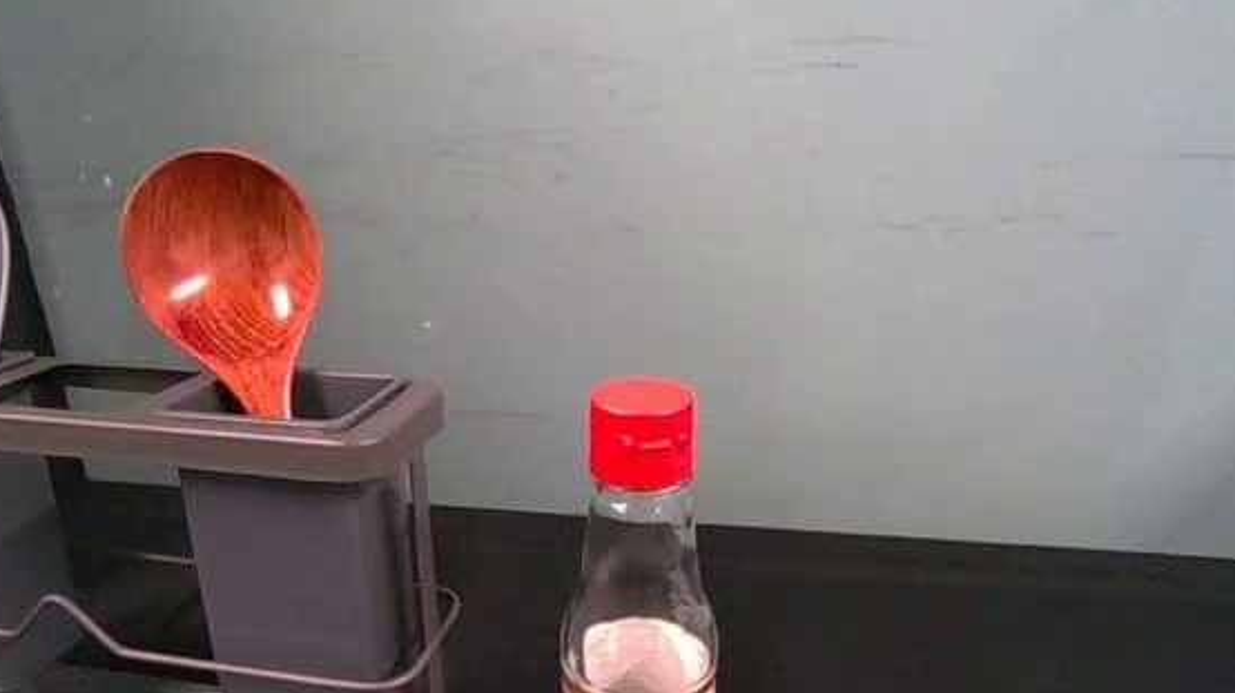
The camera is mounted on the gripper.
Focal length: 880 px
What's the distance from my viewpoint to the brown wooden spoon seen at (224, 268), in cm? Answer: 28.4 centimetres
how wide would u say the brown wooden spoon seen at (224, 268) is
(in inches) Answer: 2.4 inches
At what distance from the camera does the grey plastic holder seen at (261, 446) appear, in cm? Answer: 24.2 centimetres
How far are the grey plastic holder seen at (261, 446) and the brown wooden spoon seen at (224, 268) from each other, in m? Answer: 0.075 metres
